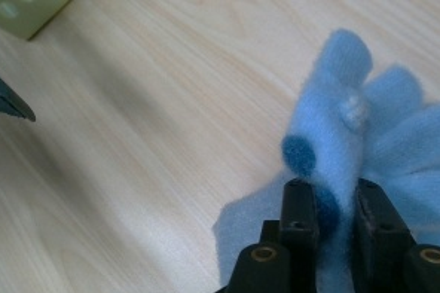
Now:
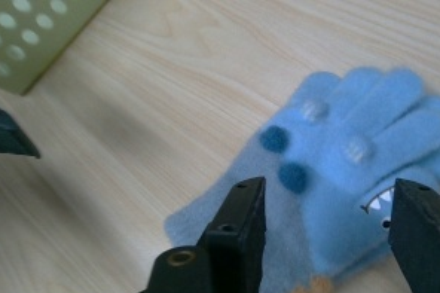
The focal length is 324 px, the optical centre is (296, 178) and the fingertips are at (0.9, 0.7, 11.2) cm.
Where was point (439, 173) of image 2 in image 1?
out of view
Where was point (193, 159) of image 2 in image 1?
[220, 149]
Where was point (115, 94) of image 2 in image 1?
[135, 59]
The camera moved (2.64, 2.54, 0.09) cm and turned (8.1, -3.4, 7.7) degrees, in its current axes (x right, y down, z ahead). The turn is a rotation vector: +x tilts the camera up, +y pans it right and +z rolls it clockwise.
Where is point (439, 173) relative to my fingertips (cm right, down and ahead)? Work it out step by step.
Match in image 1: out of view, so can't triangulate
Estimated depth ≈ 14.1 cm
Right of the camera = (x - centre x) · depth / focal length = (439 - 296) · 14.1 / 324 = 6.2 cm
Down from the camera = (y - centre y) · depth / focal length = (173 - 178) · 14.1 / 324 = -0.2 cm
From the fingertips = (right, down, depth) - fingertips = (6.2, -0.2, 14.1) - (0.9, 0.7, 11.2) = (5.3, -0.9, 2.9) cm
Between the fingers? no
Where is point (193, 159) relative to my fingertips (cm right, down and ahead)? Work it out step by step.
Match in image 1: (220, 149)
Lens distortion: small
Without the rotation = (220, 149) rotated by (-8.1, 3.4, -7.7) degrees = (240, 204)
Shift in x = 240 - 193 = 47 px
Pixels from centre = 240 - 296 = -56 px
Depth = (focal length · move right - pixels from centre · move ahead) / shift = (324 · 2.64 - (-56) · 0.09) / 47 = (855.36 - (-5.04)) / 47 = 860.4 / 47 = 18.3 cm
Right of the camera = (x - centre x) · depth / focal length = (193 - 296) · 18.3 / 324 = -5.8 cm
Down from the camera = (y - centre y) · depth / focal length = (159 - 178) · 18.3 / 324 = -1.1 cm
From the fingertips = (right, down, depth) - fingertips = (-5.8, -1.1, 18.3) - (0.9, 0.7, 11.2) = (-6.7, -1.8, 7.1) cm
Between the fingers? no
